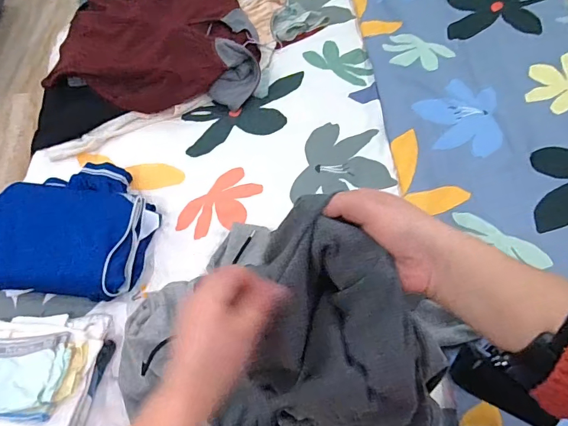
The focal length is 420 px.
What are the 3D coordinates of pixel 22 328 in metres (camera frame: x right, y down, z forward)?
(-0.496, 0.220, 0.779)

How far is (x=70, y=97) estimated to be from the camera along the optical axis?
115.4cm

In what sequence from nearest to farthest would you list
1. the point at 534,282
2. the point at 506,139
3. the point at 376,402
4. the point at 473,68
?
the point at 534,282
the point at 376,402
the point at 506,139
the point at 473,68

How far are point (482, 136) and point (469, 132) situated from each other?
0.102 feet

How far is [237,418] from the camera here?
0.659 metres

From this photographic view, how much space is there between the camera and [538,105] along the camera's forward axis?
107.0 cm

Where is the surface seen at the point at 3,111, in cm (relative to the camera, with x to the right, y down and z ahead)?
(-140.9, -50.8, 201.9)

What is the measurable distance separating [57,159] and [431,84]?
98.0 centimetres

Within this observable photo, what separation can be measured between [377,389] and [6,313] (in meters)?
0.851

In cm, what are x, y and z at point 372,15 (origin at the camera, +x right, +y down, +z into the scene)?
(27.9, -63.2, 134.3)

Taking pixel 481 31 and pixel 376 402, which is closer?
pixel 376 402

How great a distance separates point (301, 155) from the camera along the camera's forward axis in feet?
3.386

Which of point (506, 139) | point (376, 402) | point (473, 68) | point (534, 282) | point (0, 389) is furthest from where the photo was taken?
point (473, 68)

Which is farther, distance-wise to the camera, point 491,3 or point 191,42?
point 491,3

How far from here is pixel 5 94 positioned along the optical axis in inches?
83.53

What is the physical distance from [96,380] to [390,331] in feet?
2.082

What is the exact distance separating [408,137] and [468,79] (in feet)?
0.859

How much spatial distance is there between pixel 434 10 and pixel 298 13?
0.406 meters

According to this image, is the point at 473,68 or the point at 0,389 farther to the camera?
the point at 473,68

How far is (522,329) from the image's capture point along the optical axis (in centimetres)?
29.6

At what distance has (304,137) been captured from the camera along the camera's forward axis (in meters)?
1.062

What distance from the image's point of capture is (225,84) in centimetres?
112.9

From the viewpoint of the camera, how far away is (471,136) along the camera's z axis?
0.966 metres
